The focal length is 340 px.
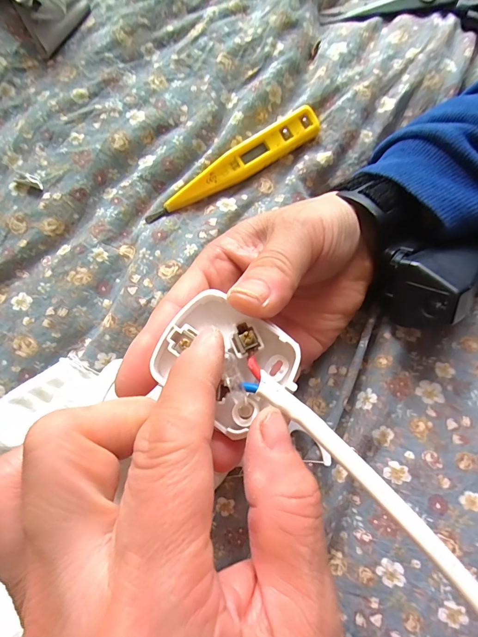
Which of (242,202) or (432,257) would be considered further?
(242,202)

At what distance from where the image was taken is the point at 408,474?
0.169 metres

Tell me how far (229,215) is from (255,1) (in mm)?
164

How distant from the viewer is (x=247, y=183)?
0.719 ft

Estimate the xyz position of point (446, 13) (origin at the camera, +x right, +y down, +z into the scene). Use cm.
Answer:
(14.2, -20.9, 23.0)

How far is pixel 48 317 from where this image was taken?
193mm

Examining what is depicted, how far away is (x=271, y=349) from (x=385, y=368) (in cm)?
9.0

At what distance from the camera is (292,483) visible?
3.87 inches

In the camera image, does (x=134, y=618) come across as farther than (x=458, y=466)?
No

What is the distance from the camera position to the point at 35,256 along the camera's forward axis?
0.208 metres

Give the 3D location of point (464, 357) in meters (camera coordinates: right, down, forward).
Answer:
(0.123, 0.021, 0.183)

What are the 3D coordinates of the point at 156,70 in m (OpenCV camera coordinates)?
(-0.057, -0.170, 0.231)

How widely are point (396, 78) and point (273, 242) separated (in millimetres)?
178

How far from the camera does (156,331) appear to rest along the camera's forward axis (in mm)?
138

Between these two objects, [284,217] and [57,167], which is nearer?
[284,217]

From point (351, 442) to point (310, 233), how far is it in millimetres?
110

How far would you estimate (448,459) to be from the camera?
0.549ft

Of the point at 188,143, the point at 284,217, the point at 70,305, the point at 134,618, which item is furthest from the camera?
the point at 188,143

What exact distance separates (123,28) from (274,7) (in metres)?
0.103

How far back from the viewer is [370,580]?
164mm

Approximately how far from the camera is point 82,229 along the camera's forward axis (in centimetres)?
21.2

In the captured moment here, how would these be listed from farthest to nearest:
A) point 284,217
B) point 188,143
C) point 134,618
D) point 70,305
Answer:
point 188,143, point 70,305, point 284,217, point 134,618

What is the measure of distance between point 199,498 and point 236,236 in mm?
120
